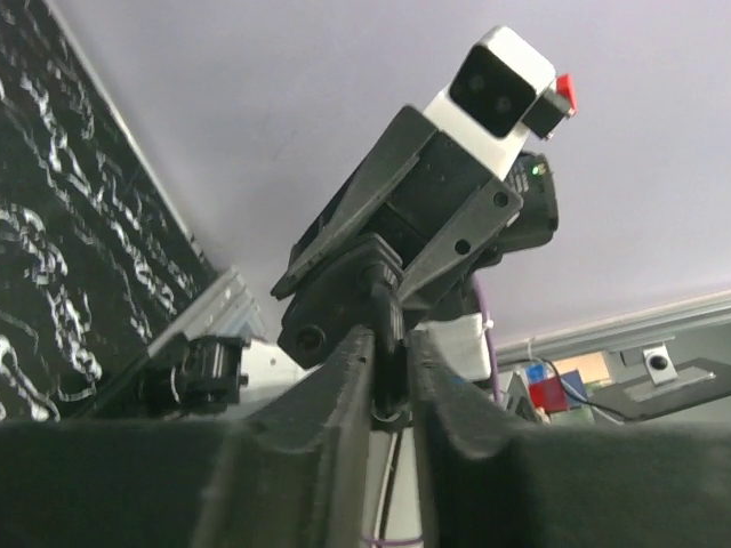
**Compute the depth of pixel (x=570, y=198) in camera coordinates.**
about 27.6 in

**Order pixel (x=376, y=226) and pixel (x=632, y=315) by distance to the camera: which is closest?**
pixel (x=376, y=226)

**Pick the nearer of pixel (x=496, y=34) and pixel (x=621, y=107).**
pixel (x=496, y=34)

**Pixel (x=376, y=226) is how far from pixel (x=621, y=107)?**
about 20.8 in

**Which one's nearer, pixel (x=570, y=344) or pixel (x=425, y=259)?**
pixel (x=425, y=259)

